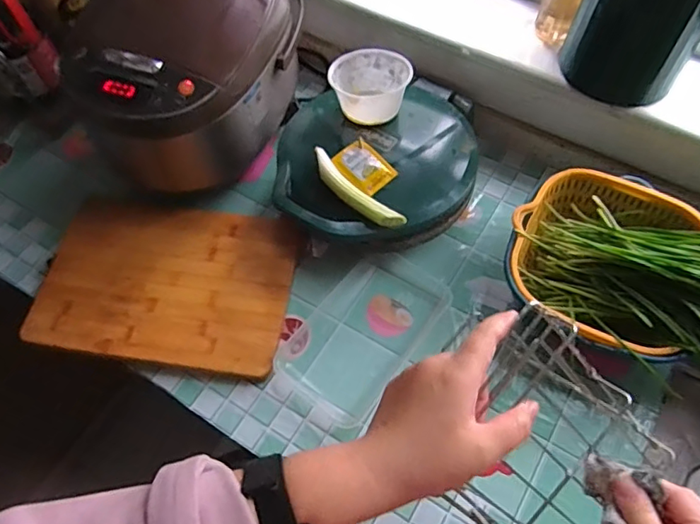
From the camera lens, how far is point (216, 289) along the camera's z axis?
0.748 metres

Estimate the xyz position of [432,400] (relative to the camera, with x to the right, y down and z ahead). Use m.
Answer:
(0.051, 0.086, 0.332)

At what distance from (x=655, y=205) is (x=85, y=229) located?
80.9cm

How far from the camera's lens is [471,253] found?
2.582 ft

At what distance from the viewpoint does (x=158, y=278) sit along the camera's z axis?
759mm

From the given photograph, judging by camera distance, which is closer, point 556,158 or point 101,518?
point 101,518

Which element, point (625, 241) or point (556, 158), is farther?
point (556, 158)

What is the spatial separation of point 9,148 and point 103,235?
0.966ft

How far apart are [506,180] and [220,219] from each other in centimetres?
45.0

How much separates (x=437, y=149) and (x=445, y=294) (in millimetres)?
206

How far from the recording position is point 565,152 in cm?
83.1

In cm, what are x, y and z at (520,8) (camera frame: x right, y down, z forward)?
(26.4, -39.4, 83.2)

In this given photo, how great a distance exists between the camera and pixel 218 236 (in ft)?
2.590

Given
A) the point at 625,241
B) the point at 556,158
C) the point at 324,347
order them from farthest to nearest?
the point at 556,158
the point at 324,347
the point at 625,241

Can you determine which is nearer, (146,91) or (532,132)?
(146,91)

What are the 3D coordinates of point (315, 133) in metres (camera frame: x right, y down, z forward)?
(-0.050, -0.188, 0.782)

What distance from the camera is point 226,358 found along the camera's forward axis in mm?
700

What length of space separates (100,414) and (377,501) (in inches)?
35.40

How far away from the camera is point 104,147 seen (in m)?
0.853

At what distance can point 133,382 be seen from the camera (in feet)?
3.525

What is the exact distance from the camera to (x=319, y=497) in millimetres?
315

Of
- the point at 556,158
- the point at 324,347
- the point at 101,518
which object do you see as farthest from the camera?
the point at 556,158

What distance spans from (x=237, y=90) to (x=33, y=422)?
72.6 centimetres
